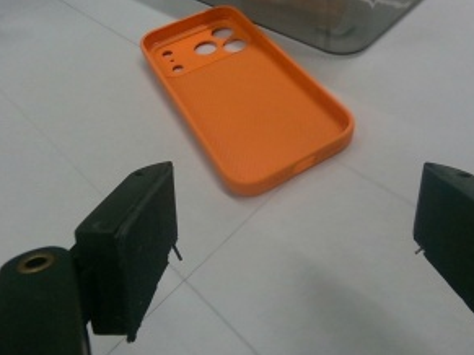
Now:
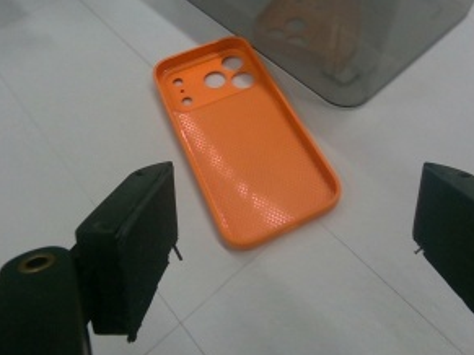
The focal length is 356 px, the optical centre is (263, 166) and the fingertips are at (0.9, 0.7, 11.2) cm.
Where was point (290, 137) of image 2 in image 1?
[291, 86]
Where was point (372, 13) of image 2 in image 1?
out of view
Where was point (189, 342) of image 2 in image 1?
[197, 300]
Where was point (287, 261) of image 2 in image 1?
[304, 200]
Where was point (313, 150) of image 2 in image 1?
[318, 93]
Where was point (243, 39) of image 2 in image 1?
[232, 8]
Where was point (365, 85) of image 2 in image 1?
[363, 34]
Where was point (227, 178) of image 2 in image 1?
[227, 130]
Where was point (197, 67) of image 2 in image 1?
[187, 39]
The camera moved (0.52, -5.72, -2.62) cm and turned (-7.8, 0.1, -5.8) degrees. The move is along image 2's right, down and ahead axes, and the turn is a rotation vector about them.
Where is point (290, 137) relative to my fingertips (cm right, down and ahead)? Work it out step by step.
Match in image 1: (291, 86)
Lens distortion: small
Without the rotation = (291, 86) rotated by (7.8, -0.1, 5.8) degrees = (302, 37)
Disparity in y = 37 - 137 = -100 px
Pixels from centre = 37 - 166 = -129 px
Depth = (focal length * move down - pixels from centre * move ahead) / disparity = (356 * (-5.72) - (-129) * (-2.62)) / (-100) = (-2036.32 - 337.98) / (-100) = -2374.3 / (-100) = 23.7 cm
Right of the camera = (x - centre x) * depth / focal length = (290 - 263) * 23.7 / 356 = 1.8 cm
Down from the camera = (y - centre y) * depth / focal length = (137 - 166) * 23.7 / 356 = -1.9 cm
Offset = (right, down, depth) - fingertips = (1.8, -1.9, 23.7) - (0.9, 0.7, 11.2) = (0.9, -2.6, 12.5) cm
Would the fingertips close on that exact spot? no
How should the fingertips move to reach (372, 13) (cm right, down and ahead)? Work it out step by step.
Match in image 1: out of view, so can't triangulate
Depth: about 18.0 cm
Right of the camera = (x - centre x) * depth / focal length = (372 - 263) * 18.0 / 356 = 5.5 cm
Down from the camera = (y - centre y) * depth / focal length = (13 - 166) * 18.0 / 356 = -7.7 cm
Offset = (right, down, depth) - fingertips = (5.5, -7.7, 18.0) - (0.9, 0.7, 11.2) = (4.6, -8.4, 6.8) cm
Would the fingertips close on that exact spot? no
